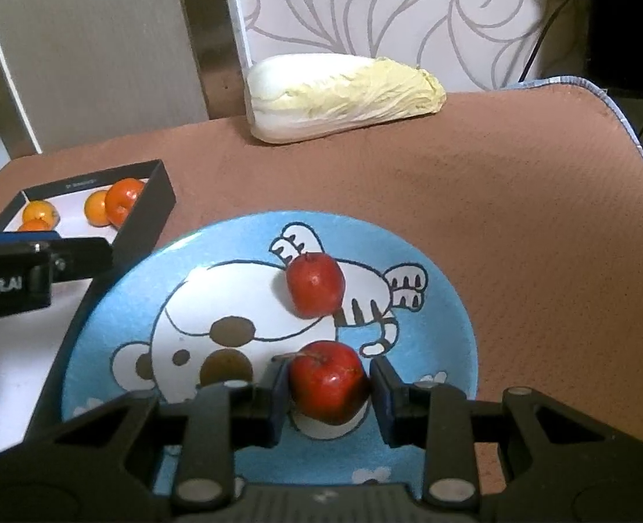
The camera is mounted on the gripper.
nearer the camera, point (x=72, y=73) or point (x=187, y=331):
point (x=187, y=331)
camera depth of the blue cartoon plate near (x=440, y=305):
8.1 in
range to the red apple near (x=327, y=388):
5.0 in
farther one between point (x=210, y=309) and point (x=78, y=271):
point (x=210, y=309)
camera-to-point (x=560, y=473) distance:
2.1 in
distance from camera to point (x=99, y=507):
1.9 in
camera depth of point (x=488, y=378):
7.9 in
point (x=210, y=309) distance from the red apple near (x=327, y=388):
5.6 in
